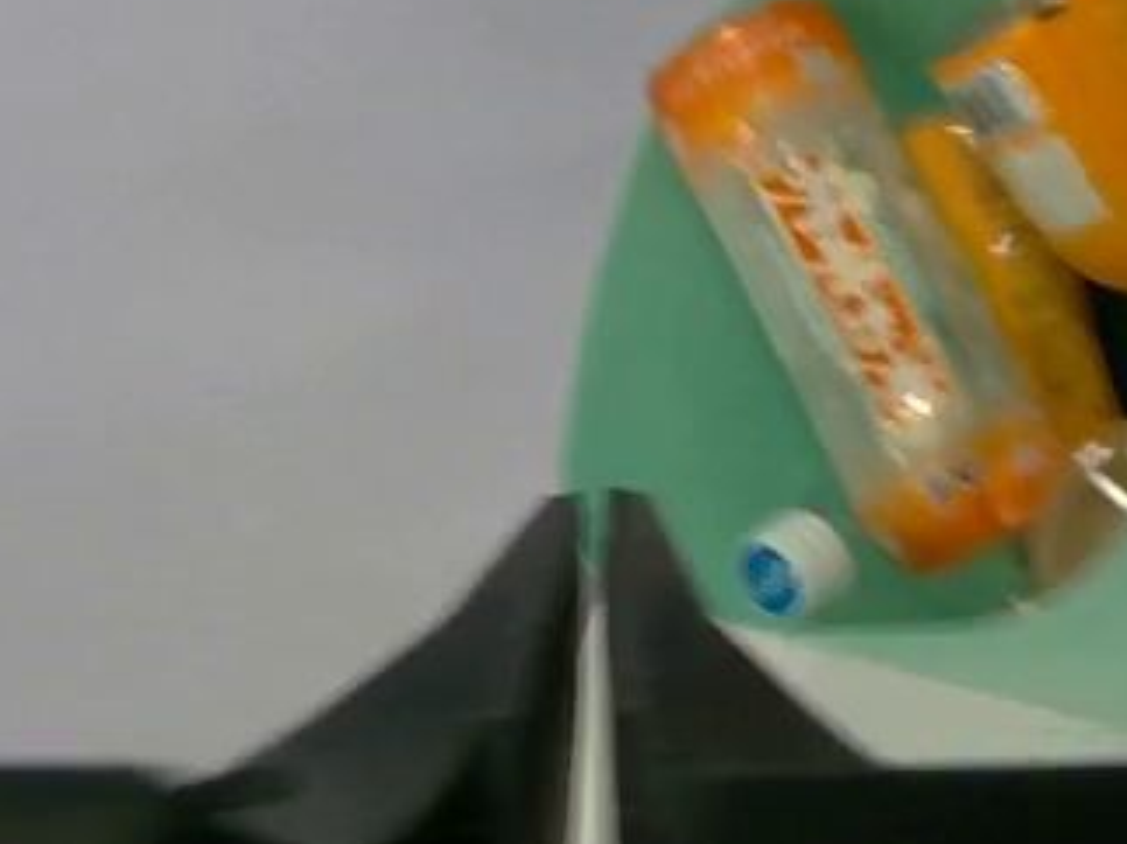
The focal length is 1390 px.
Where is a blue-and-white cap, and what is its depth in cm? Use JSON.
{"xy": [796, 558], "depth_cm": 41.3}
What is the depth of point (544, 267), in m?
0.730
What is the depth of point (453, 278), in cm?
70.3
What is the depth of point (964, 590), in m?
0.413
